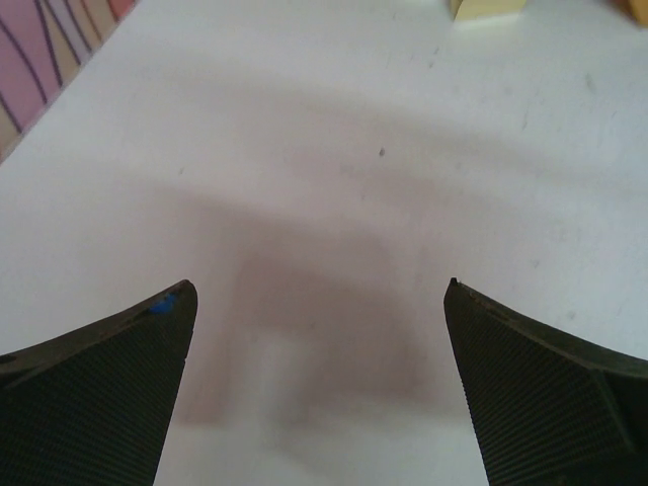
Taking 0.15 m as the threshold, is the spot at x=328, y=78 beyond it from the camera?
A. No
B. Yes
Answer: B. Yes
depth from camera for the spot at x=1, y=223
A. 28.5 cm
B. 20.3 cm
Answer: B. 20.3 cm
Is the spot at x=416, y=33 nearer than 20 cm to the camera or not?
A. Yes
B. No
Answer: B. No
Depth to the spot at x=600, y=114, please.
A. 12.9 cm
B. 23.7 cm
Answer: B. 23.7 cm
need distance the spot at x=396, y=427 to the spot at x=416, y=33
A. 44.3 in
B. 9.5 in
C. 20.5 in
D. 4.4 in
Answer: B. 9.5 in
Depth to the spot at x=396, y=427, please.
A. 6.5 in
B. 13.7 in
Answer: A. 6.5 in
